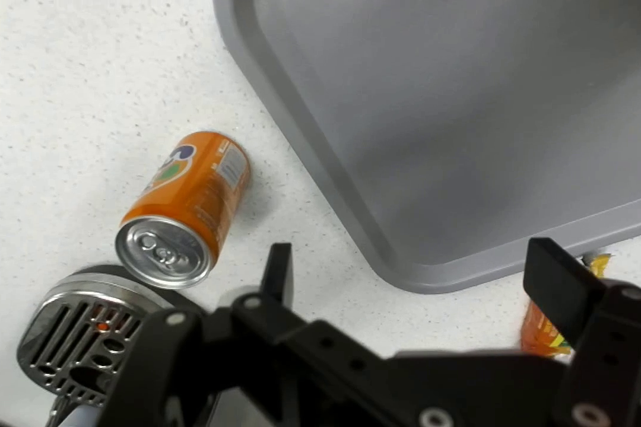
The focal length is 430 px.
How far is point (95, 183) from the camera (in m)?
0.34
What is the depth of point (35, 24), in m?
0.27
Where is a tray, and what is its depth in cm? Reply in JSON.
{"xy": [488, 119], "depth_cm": 29.0}
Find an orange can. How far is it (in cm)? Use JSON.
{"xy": [177, 220], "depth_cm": 22.9}
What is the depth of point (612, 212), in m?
0.33
